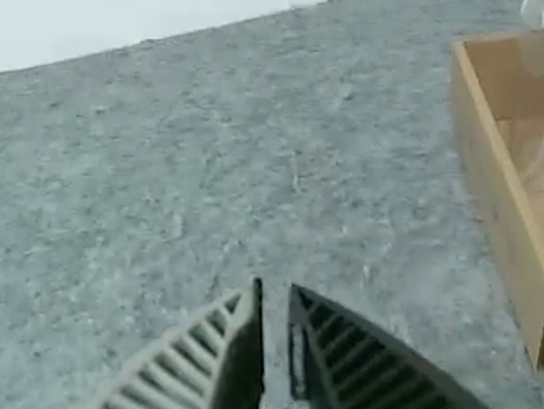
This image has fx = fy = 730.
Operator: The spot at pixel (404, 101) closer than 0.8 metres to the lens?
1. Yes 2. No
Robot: 1.
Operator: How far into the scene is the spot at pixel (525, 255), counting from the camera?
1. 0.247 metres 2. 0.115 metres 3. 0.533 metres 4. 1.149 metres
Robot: 1.
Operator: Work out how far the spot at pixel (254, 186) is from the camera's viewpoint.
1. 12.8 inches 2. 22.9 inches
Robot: 1.
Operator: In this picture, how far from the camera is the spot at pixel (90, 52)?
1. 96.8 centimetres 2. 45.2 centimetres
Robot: 2.
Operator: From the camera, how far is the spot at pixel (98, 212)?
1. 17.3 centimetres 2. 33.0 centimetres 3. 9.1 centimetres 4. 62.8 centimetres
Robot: 2.
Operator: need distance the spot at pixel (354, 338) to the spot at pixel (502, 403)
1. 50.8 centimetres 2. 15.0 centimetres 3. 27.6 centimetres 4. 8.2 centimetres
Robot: 2.
